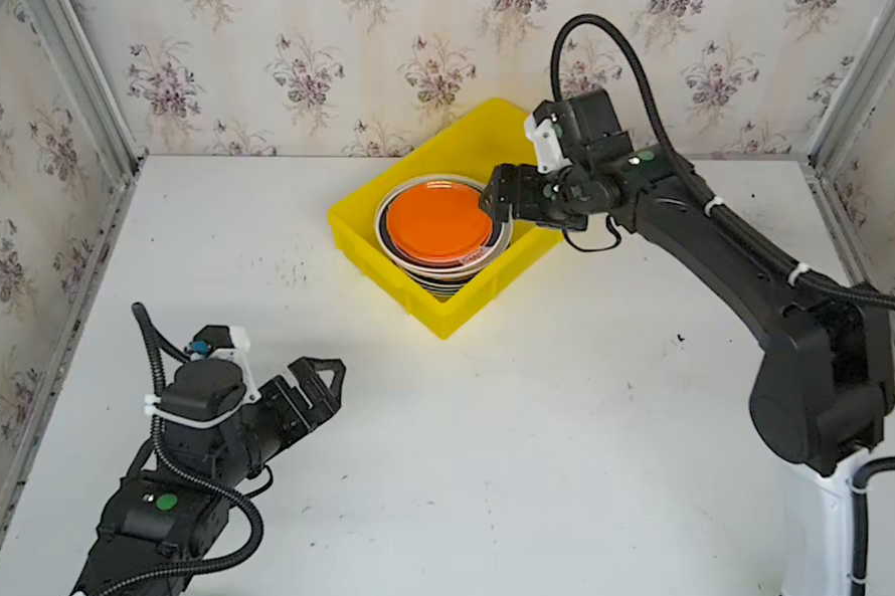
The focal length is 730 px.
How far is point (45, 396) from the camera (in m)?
1.00
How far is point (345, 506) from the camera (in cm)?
86.8
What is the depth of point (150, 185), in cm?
122.1
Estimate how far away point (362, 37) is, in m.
1.13
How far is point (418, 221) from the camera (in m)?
1.04
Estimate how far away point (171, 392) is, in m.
0.60
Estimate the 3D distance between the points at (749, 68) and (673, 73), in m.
0.12
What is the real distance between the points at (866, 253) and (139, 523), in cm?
111.3
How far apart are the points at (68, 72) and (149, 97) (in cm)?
13.6
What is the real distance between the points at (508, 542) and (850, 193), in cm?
83.3
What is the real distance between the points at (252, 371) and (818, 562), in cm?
54.0
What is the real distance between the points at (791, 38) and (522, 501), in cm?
80.7
